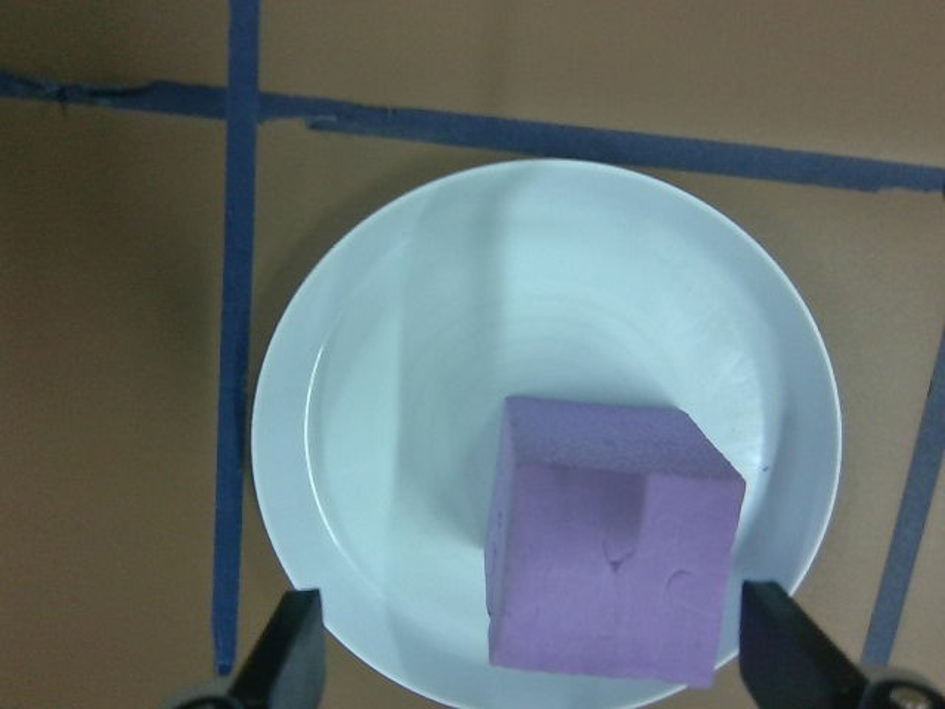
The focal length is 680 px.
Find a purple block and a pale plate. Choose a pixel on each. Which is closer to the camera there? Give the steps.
Purple block: at (612, 556), depth ≈ 17.3 cm
Pale plate: at (384, 445), depth ≈ 23.4 cm
Depths: 17.3 < 23.4
Closer: purple block
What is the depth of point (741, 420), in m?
0.228
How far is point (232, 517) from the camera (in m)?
0.245
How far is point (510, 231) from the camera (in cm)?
21.8
